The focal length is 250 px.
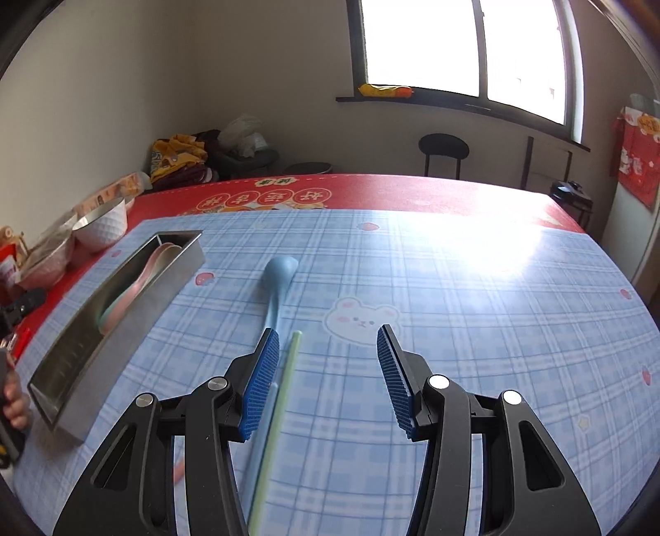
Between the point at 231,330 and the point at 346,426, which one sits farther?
the point at 231,330

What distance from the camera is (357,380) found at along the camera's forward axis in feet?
0.553

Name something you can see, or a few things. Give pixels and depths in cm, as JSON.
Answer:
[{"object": "tray", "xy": [136, 305], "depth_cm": 19.0}, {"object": "green chopstick", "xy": [284, 379], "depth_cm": 16.7}, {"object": "blue spoon", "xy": [278, 285], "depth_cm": 23.6}]

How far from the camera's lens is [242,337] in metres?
0.206

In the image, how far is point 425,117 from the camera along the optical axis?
980mm

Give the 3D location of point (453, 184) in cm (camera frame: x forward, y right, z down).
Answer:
(47.7, 27.7, -19.3)

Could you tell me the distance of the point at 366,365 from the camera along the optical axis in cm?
17.7

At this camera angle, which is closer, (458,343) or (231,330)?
(458,343)

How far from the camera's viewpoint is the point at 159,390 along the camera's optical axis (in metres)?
0.160

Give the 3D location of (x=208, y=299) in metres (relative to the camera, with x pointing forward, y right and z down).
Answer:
(0.247, -0.123, 0.027)

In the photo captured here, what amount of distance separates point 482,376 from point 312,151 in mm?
1246

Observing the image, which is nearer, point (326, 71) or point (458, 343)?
point (458, 343)

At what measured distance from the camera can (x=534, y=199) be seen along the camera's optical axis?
42.7 centimetres

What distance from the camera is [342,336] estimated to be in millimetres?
201

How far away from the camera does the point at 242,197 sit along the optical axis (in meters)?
0.486

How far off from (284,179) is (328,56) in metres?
0.872

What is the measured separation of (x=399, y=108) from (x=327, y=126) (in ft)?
1.181

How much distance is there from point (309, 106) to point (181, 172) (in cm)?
68.3
